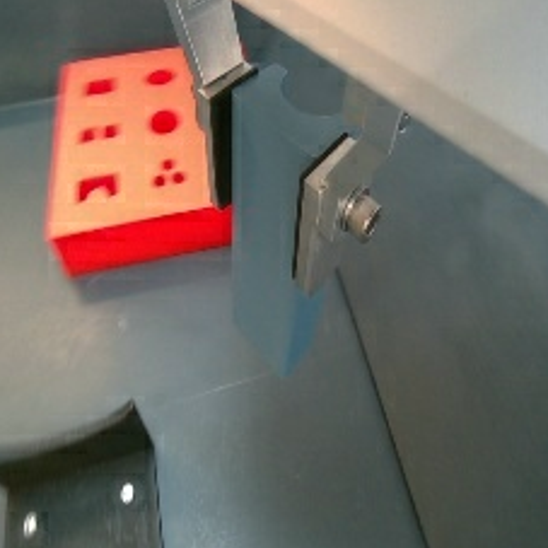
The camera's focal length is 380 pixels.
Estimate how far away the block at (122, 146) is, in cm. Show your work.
Physical span ≈ 23.1 cm
Endpoints: (105, 59), (145, 260)
Span in the image = √((145 - 105)² + (260 - 59)²) = 205 px
Distance = focal length · physical span / span in the image = 380 · 23.1 / 205 = 42.8 cm
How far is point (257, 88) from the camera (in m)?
0.127
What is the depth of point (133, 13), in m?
0.511
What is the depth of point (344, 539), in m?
0.302
